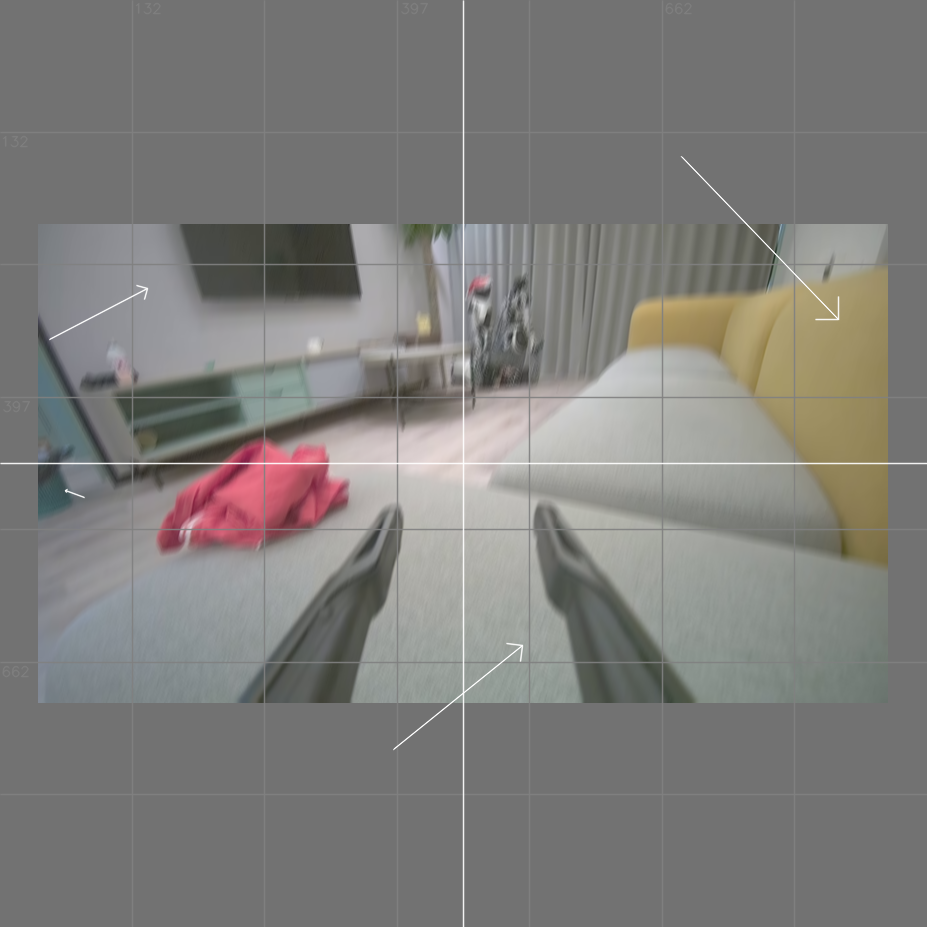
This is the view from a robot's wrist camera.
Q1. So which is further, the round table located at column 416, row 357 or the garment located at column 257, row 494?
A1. round table

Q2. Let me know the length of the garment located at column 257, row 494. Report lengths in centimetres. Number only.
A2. 25

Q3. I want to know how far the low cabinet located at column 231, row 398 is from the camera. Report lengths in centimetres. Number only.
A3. 191

